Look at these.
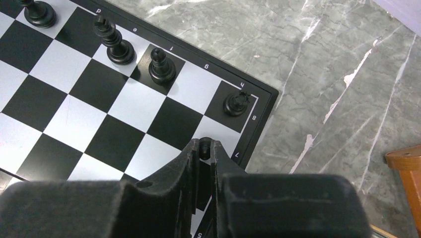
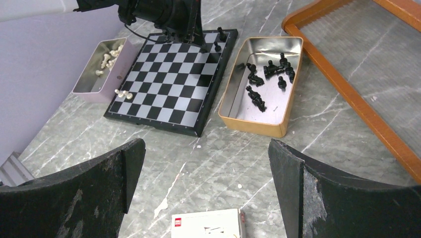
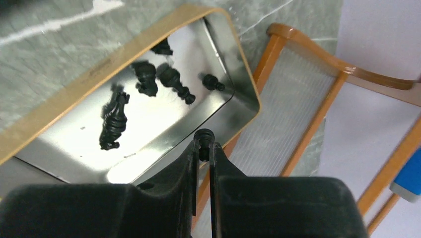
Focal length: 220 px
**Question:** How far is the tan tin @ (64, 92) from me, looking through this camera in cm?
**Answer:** roughly 15.2 centimetres

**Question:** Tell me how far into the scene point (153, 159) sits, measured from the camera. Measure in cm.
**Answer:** roughly 23.6 centimetres

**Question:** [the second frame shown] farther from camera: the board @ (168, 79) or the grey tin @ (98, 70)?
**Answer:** the grey tin

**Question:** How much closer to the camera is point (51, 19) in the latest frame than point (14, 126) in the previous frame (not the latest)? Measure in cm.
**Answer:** 46.5 centimetres

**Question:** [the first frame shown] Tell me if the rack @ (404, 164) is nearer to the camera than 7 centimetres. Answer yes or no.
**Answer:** no

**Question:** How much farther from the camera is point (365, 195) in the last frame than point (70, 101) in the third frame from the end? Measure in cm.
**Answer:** 2.7 centimetres

